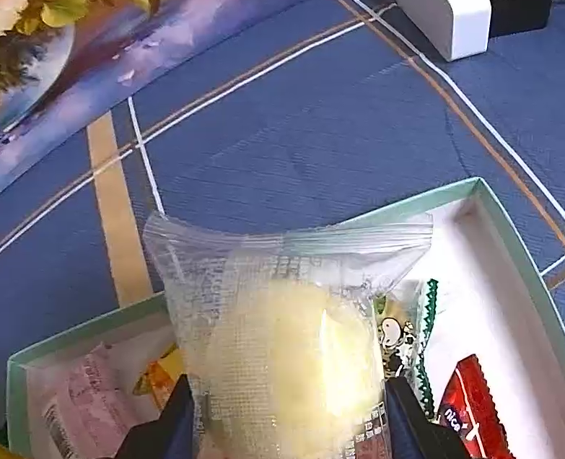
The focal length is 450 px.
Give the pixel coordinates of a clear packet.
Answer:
[295, 359]

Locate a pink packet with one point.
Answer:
[86,403]

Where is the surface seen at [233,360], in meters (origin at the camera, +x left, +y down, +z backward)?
(0.012, 0.032, -0.106)

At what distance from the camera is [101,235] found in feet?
0.946

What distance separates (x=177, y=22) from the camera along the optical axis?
0.321 meters

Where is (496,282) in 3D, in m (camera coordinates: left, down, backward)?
(-0.102, 0.024, -0.192)

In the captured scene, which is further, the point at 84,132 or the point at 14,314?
the point at 84,132

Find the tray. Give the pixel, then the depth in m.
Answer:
[504, 237], 0.185 m

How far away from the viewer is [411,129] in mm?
250

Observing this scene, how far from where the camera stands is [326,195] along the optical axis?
0.247m

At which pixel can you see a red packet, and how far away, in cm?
[475,410], 13.2 cm

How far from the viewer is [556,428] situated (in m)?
0.153

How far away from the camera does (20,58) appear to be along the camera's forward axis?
0.953 ft

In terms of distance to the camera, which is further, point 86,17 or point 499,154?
point 86,17

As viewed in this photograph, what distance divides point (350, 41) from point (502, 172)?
0.489 feet

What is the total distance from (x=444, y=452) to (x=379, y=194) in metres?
0.175

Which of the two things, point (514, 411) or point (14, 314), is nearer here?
point (514, 411)

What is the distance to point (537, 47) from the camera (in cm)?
25.2

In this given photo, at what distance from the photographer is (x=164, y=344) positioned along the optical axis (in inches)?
9.09

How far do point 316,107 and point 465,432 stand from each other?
21.4 centimetres

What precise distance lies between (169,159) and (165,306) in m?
0.119
